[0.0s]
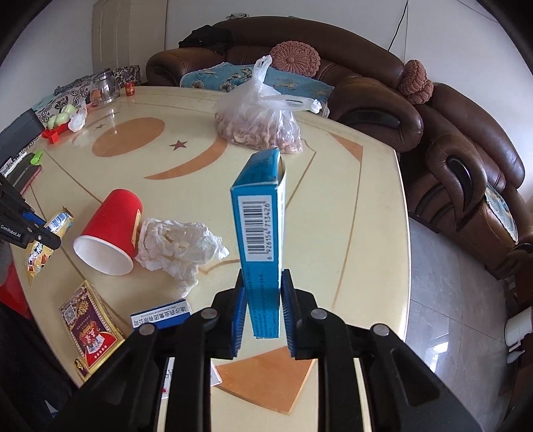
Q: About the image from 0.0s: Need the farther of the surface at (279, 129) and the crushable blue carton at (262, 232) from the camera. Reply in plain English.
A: Of the surface at (279, 129) and the crushable blue carton at (262, 232), the camera is farther from the surface at (279, 129).
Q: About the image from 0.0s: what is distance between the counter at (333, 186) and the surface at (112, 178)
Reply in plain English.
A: Measured in 3D, the distance from the counter at (333, 186) to the surface at (112, 178) is 39.2 cm.
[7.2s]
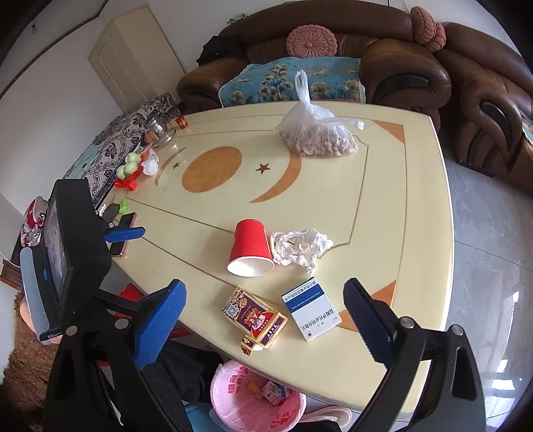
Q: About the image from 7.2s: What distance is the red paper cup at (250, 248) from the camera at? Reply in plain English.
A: Measured from the camera, the red paper cup at (250, 248) is 32.0 cm away.
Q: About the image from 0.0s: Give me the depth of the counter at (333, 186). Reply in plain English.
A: In camera coordinates, the counter at (333, 186) has a depth of 33.2 cm.
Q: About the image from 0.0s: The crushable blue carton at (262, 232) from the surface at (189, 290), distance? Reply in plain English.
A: A straight line from the crushable blue carton at (262, 232) to the surface at (189, 290) would be 15.6 cm long.
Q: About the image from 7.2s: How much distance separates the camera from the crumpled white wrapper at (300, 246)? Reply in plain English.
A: The depth of the crumpled white wrapper at (300, 246) is 33.0 cm.
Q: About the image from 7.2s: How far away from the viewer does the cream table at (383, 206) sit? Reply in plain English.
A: The cream table at (383, 206) sits 34.9 cm from the camera.
